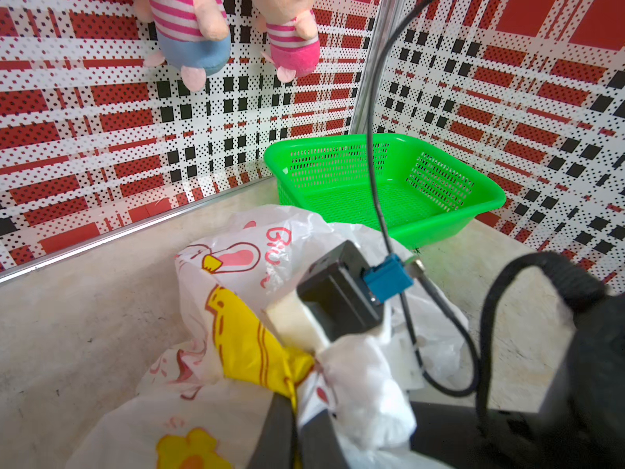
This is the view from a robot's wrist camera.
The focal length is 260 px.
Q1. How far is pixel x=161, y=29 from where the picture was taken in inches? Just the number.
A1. 10.5

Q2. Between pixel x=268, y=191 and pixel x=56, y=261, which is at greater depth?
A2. pixel x=268, y=191

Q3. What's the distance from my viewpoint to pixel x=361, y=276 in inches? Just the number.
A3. 4.6

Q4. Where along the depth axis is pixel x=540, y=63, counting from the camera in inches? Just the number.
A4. 19.6

